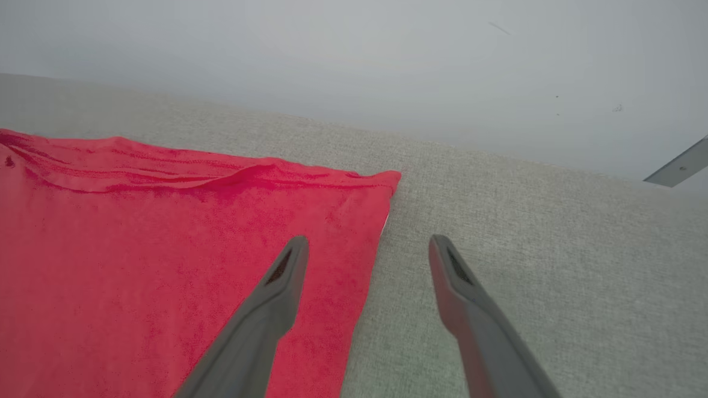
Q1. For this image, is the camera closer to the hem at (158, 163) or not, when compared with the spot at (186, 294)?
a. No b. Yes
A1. a. No

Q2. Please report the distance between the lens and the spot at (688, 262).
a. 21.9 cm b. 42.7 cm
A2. a. 21.9 cm

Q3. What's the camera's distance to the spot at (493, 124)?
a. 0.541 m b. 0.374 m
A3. b. 0.374 m

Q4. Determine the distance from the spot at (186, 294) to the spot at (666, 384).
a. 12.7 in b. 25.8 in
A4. a. 12.7 in

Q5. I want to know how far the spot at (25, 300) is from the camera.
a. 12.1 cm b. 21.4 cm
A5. b. 21.4 cm

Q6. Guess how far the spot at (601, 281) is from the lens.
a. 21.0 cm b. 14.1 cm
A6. a. 21.0 cm

